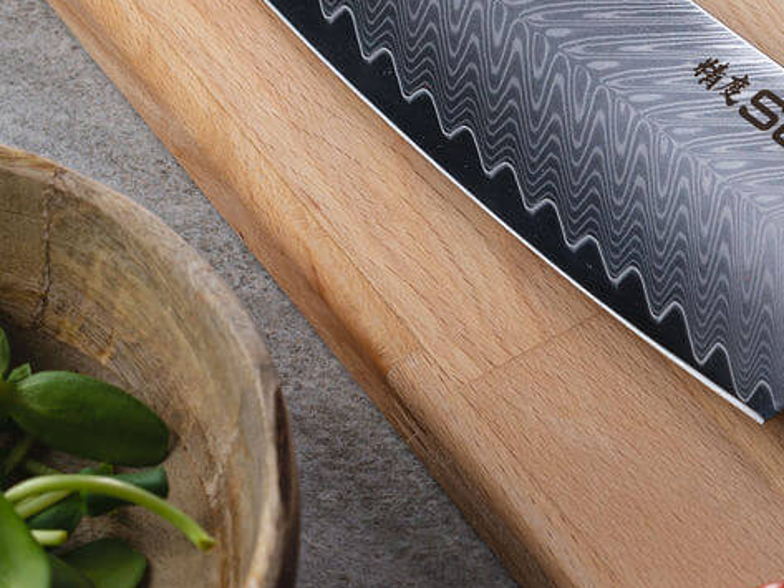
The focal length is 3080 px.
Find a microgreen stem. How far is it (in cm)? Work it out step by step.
Pixel: (103, 489)
Opposite edges: (19, 481), (216, 540)
Size in the image = √((216 - 19)² + (540 - 481)²) = 206 px
True size ≈ 3.0 cm
Depth = focal length × true size / size in the image = 3080 × 3.0 / 206 = 44.9 cm
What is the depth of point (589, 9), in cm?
51.7
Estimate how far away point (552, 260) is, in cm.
50.1
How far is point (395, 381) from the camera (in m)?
0.50
